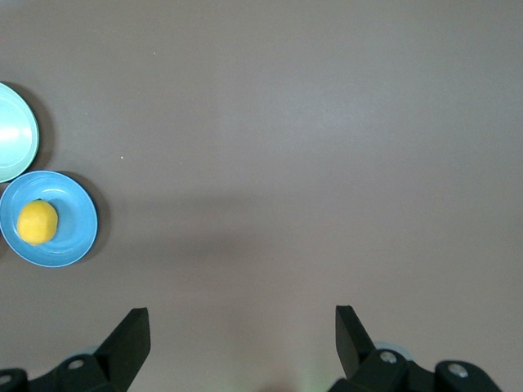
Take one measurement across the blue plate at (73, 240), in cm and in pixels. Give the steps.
Actual span ≈ 19.6 cm
Edge pixels: (48, 171), (48, 266)
Span in the image = 266 − 171 = 95 px
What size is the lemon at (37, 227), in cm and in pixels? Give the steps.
Actual span ≈ 8.5 cm
Edge pixels: (37, 200), (37, 244)
Span in the image = 244 − 200 = 44 px
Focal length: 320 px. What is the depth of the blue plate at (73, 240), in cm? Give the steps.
Depth = focal length × actual span / span in the image = 320 × 19.6 / 95 = 66.0 cm
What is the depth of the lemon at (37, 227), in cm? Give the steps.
Depth = focal length × actual span / span in the image = 320 × 8.5 / 44 = 61.8 cm
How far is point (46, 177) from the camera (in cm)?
62.2
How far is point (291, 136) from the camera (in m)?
0.617
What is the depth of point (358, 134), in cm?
61.4
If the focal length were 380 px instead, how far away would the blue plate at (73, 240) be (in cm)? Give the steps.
Depth = focal length × actual span / span in the image = 380 × 19.6 / 95 = 78.4 cm
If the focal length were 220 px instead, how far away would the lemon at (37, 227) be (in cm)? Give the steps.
Depth = focal length × actual span / span in the image = 220 × 8.5 / 44 = 42.5 cm
